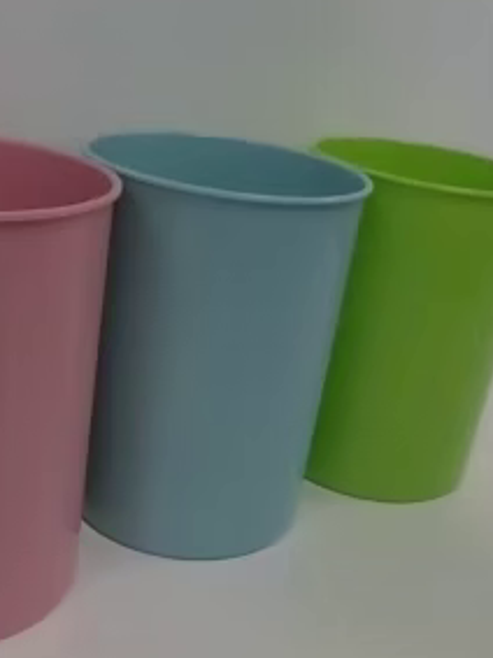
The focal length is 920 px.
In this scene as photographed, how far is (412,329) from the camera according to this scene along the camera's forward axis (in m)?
0.59

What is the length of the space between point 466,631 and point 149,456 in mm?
208

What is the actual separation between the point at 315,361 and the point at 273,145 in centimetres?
15.4

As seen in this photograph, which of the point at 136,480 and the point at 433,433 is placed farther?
the point at 433,433

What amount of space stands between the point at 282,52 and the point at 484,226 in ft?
0.61

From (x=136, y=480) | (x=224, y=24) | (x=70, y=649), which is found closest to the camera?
(x=70, y=649)

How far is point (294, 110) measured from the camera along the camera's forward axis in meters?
0.66

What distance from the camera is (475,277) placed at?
0.58 m

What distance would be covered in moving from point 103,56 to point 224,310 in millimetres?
183

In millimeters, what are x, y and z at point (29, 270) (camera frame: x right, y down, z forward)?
(-92, -24, 387)

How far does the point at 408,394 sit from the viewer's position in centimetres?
60.6

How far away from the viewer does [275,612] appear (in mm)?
508

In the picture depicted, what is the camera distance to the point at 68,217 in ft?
1.28

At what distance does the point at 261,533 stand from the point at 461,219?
0.23m

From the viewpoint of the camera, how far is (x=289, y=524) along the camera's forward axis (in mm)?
589

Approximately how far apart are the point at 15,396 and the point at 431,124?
459 millimetres

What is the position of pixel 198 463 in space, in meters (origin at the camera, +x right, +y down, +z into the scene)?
(-0.027, 0.078, 0.519)

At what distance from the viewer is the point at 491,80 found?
0.77 metres

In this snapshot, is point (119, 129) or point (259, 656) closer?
point (259, 656)

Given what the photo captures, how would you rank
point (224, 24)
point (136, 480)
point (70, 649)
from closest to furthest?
point (70, 649) < point (136, 480) < point (224, 24)

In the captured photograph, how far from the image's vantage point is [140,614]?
1.610 ft

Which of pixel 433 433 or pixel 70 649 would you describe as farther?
pixel 433 433

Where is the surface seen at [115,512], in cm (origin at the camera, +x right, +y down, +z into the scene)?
(-7.9, 11.1, 54.4)
